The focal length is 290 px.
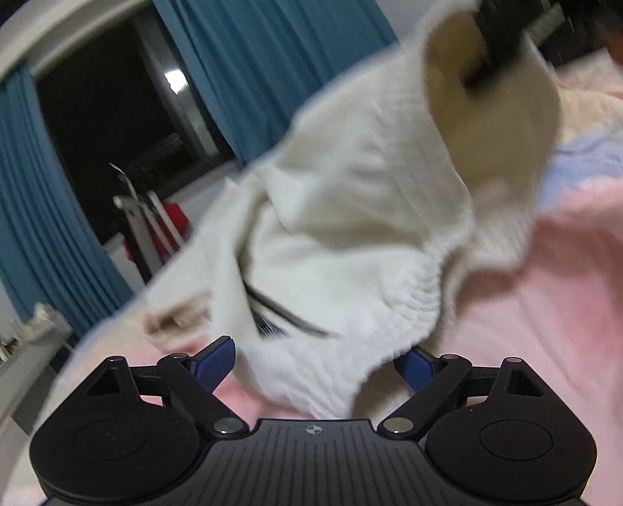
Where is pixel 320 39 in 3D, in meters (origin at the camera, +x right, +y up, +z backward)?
(0.027, 1.510, -1.449)

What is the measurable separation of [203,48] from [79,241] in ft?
4.32

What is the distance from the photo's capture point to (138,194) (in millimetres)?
1170

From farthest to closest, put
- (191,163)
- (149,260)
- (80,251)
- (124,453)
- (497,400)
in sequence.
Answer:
(191,163) > (80,251) > (149,260) > (497,400) > (124,453)

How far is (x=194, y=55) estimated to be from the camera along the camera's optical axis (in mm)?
1186

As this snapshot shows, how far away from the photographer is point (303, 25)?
1.38 meters

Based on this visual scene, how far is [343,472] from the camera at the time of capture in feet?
0.15

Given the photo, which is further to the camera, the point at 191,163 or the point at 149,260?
the point at 191,163

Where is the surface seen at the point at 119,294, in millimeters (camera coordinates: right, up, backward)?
(-1173, -134, -1456)

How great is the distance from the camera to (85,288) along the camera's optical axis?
132.7 centimetres

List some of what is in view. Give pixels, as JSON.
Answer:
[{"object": "white knitted sweater", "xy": [351, 218]}]

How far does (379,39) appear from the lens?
1581mm

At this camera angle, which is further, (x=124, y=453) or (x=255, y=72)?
(x=255, y=72)

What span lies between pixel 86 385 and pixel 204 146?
1.85 metres

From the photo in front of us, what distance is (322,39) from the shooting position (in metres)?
1.45

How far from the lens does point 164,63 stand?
1.33m

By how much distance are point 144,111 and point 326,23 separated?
1.33 meters

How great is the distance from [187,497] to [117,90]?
2141mm
